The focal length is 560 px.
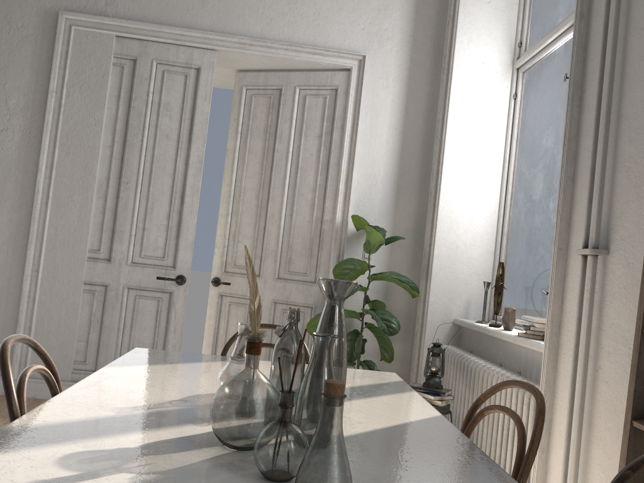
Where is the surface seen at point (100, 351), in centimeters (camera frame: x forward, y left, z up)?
(425, 169, -80)

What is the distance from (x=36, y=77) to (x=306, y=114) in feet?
6.86

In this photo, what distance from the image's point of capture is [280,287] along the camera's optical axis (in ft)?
14.9

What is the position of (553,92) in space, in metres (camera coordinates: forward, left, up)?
(3.60, -1.50, 1.00)

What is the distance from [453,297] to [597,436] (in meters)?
2.23

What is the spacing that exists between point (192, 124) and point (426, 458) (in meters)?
3.65

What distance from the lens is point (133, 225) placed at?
4304 millimetres

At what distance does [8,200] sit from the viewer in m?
4.22

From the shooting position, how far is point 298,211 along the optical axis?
4557mm

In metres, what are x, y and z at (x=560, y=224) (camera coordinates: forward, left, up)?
(2.23, -0.95, 0.09)

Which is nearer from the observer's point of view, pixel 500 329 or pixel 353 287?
pixel 353 287

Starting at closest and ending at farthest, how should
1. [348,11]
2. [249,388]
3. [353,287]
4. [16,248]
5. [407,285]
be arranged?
[249,388]
[353,287]
[407,285]
[16,248]
[348,11]

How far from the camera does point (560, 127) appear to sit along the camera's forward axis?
3466 mm

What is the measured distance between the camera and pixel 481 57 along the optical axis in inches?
165

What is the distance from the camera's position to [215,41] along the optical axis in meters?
4.38

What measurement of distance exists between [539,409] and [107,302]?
354 cm

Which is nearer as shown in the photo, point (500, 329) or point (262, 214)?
point (500, 329)

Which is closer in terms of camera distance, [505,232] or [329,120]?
[505,232]

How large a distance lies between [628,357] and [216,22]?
3819mm

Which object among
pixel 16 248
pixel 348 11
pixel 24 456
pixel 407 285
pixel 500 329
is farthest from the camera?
pixel 348 11

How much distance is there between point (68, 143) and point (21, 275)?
42.0 inches

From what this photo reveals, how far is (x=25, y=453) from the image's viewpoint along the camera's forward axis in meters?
1.05

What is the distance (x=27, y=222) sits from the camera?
4.22 m
